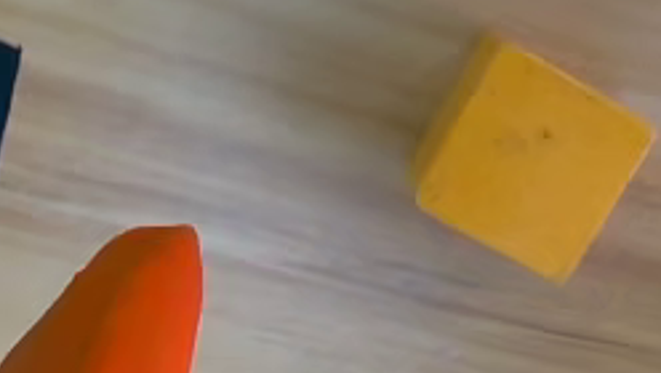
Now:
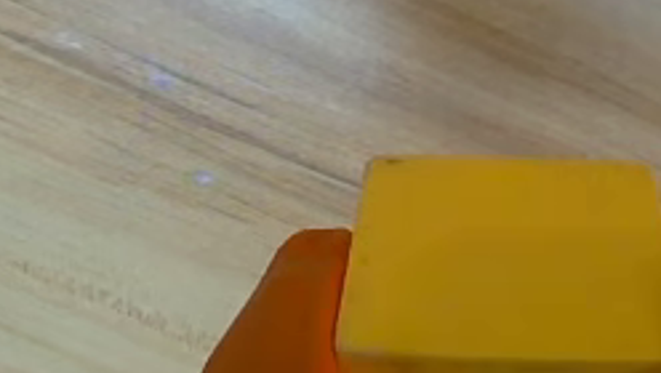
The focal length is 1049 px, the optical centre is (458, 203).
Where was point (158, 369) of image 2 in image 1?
out of view
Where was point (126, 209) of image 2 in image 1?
out of view
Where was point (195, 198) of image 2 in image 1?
[442, 370]
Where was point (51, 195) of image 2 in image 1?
out of view
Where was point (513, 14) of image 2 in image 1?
out of view
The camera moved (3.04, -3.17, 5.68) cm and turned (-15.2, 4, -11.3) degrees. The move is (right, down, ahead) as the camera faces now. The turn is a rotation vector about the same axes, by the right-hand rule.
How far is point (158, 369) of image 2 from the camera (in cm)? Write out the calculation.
Match in image 1: out of view, so can't triangulate
Depth ≈ 24.3 cm
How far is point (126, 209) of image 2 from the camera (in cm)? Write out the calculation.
Match in image 1: out of view, so can't triangulate
Depth ≈ 22.0 cm
